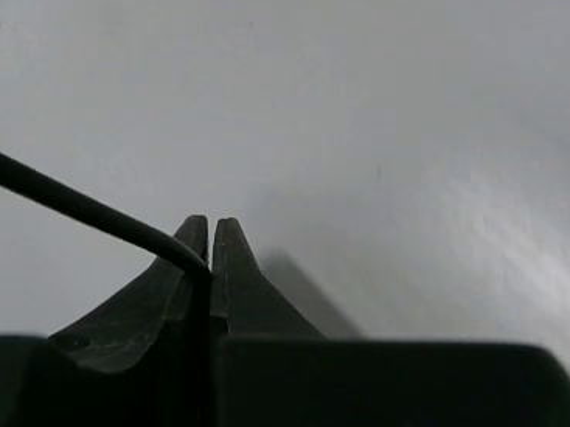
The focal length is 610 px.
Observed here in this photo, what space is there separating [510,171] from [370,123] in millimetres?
38

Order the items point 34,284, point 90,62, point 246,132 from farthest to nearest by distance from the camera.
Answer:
point 90,62 → point 34,284 → point 246,132

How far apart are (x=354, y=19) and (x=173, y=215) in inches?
3.04

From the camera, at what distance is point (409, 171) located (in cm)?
14.0

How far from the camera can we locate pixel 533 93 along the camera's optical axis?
5.07 inches

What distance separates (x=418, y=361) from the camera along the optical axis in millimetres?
34

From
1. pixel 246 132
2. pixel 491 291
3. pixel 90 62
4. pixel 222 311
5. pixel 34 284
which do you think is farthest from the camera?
pixel 90 62

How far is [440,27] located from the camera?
149 mm

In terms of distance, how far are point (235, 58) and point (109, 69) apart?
0.238ft

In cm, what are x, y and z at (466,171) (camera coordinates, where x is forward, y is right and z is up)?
(13.2, 3.8, 0.9)

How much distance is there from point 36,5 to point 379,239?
0.263 m

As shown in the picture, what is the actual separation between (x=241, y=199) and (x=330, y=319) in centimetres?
4.5

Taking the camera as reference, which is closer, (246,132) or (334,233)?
(334,233)

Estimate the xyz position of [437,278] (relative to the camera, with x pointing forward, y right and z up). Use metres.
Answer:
(0.127, 0.030, -0.013)

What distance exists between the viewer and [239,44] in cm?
19.3

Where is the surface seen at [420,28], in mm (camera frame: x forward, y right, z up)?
(152, 34, 46)

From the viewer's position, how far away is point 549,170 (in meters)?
0.122

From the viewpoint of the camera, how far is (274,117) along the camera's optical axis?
172 millimetres

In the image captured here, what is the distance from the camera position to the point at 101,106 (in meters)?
0.231

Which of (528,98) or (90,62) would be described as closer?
(528,98)

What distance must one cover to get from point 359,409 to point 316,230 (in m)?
0.117

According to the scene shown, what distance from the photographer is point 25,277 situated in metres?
0.219

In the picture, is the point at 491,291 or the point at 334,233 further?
the point at 334,233
